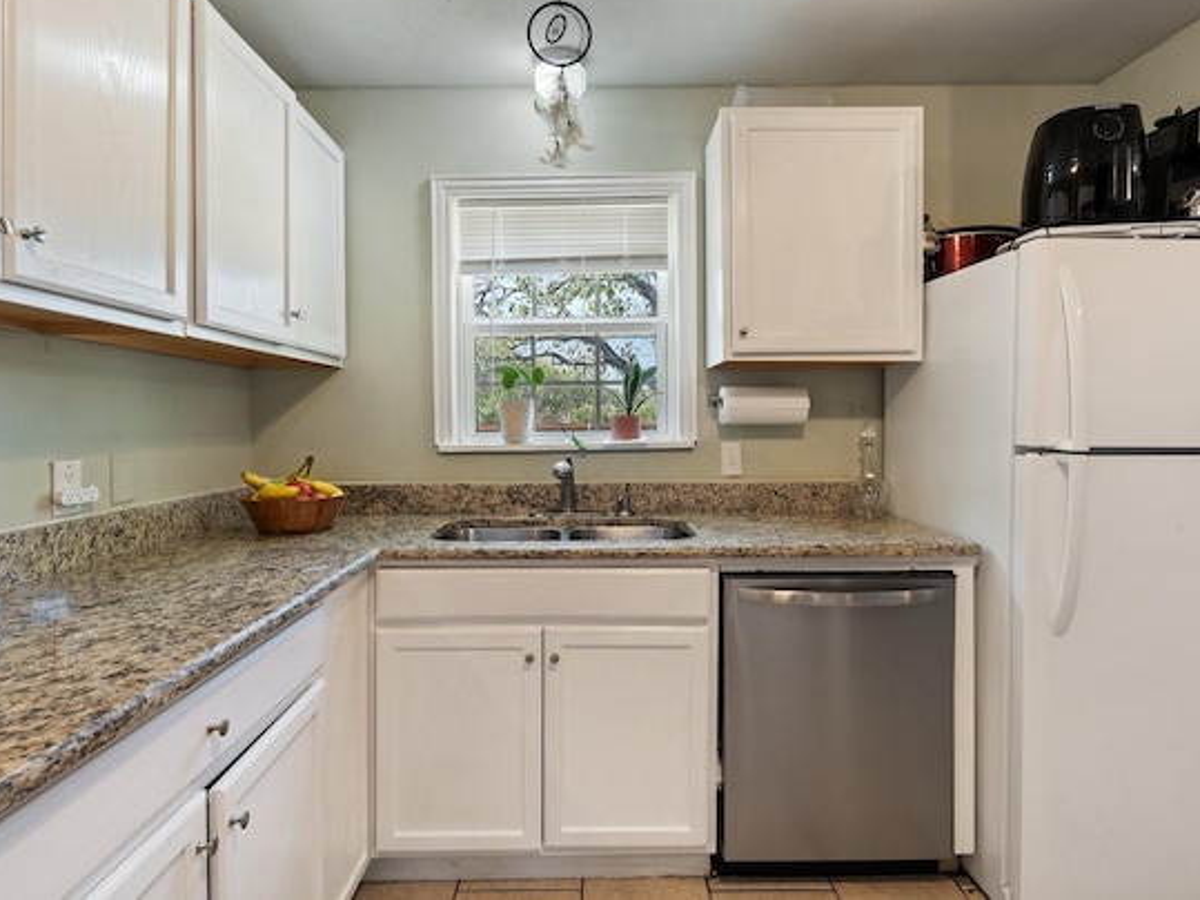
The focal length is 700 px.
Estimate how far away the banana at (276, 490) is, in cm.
196.6
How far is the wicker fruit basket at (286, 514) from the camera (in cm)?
198.3
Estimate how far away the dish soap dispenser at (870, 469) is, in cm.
232.0
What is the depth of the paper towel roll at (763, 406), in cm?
235.2
